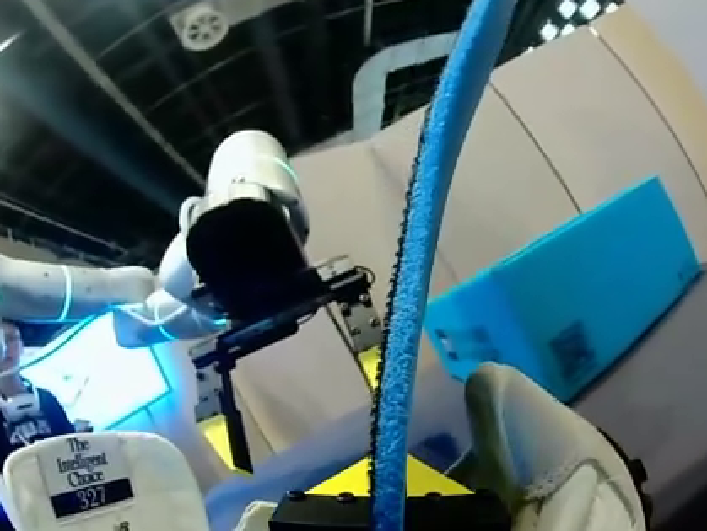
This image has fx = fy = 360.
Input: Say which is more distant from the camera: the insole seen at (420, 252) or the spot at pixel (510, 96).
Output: The spot at pixel (510, 96) is more distant.
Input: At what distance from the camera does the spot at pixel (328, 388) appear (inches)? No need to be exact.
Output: The depth is 63 in.
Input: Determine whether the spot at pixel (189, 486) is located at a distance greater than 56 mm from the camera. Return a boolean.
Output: true
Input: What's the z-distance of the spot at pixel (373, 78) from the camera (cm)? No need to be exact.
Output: Roughly 469 cm.
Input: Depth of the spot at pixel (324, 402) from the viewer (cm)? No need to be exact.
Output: About 161 cm.
